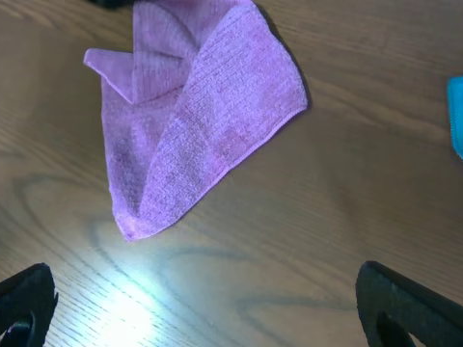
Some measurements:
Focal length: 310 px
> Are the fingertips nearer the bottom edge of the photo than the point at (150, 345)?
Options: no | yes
no
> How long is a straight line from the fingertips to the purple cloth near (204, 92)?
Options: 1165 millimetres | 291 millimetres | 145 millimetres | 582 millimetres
291 millimetres
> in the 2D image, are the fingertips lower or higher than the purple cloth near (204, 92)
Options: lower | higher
lower
